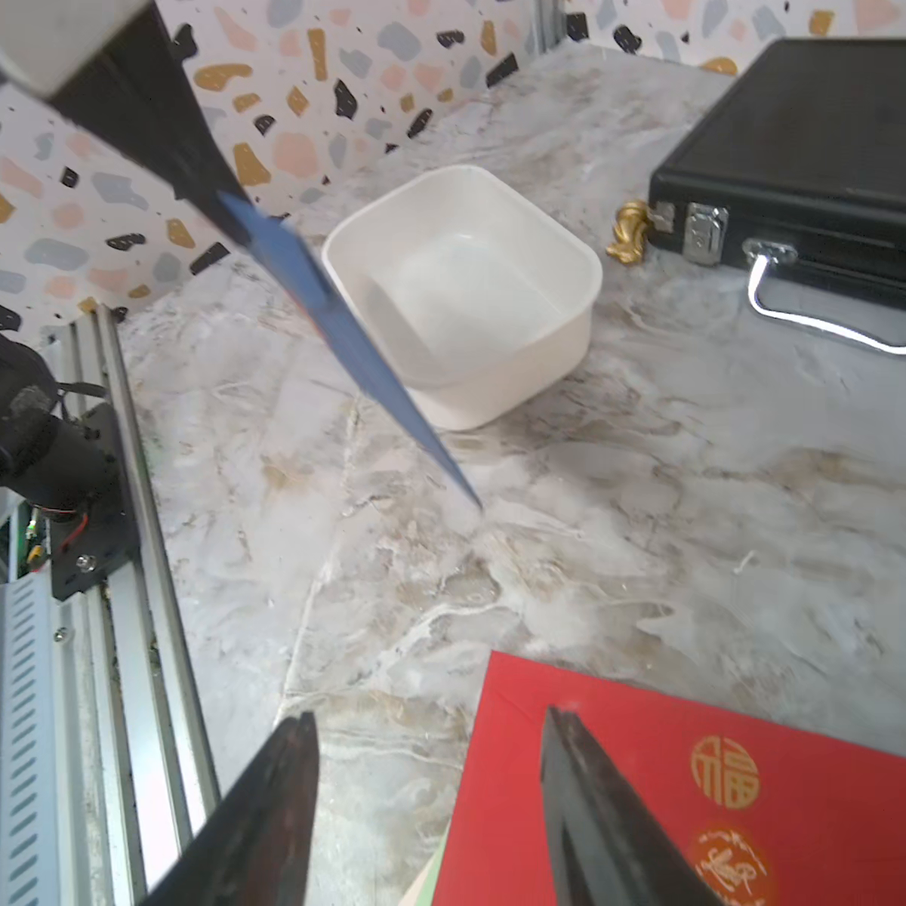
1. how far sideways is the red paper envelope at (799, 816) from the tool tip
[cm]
15.2 centimeters right
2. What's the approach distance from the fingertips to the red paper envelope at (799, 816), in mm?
63 millimeters
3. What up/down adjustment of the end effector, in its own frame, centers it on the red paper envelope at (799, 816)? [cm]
13.2 centimeters down
